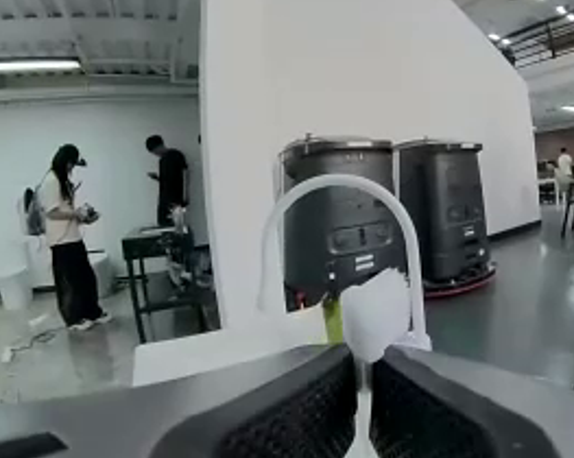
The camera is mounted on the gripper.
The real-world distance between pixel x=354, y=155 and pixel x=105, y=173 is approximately 378 centimetres.
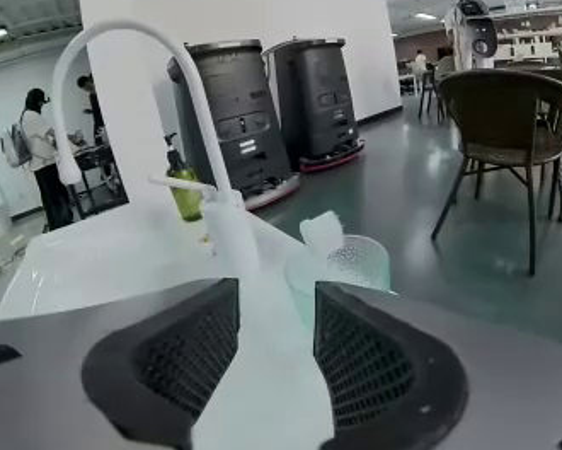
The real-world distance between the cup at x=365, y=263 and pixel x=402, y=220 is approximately 112 centimetres.
